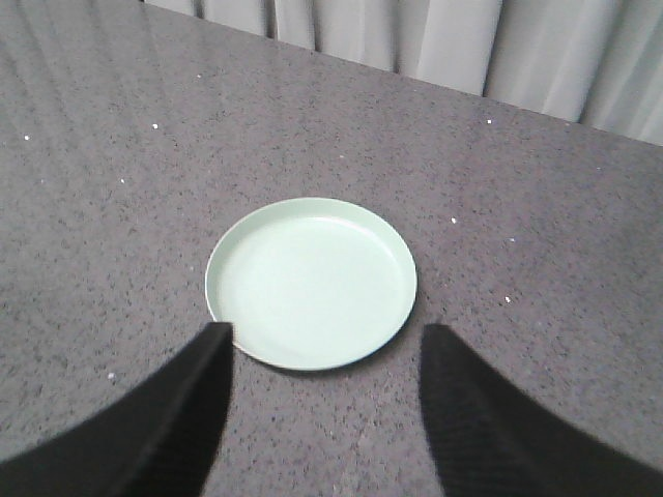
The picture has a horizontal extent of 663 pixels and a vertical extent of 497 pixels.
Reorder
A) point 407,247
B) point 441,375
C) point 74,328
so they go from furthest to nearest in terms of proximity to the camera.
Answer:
1. point 407,247
2. point 74,328
3. point 441,375

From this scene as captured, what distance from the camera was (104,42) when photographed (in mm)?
782

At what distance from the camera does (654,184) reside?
0.58m

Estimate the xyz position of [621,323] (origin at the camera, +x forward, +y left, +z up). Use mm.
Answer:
(443, -251, -81)

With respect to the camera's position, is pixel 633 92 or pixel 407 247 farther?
pixel 633 92

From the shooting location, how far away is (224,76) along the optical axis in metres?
0.72

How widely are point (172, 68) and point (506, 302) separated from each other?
21.77 inches

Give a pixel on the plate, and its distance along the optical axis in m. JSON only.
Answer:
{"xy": [311, 283], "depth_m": 0.463}

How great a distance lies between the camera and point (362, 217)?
1.636 feet

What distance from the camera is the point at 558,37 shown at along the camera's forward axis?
58.4cm

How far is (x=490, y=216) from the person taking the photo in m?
0.53

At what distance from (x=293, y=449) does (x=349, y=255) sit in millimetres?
187

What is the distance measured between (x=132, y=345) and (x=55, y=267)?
121 millimetres

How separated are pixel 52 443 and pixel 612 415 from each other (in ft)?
1.37

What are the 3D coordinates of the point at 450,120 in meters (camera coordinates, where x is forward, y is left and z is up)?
(0.651, -0.154, 0.139)

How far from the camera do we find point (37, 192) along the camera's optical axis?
54.0 cm

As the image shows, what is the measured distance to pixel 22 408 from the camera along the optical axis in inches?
14.72

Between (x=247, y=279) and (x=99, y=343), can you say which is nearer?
(x=99, y=343)
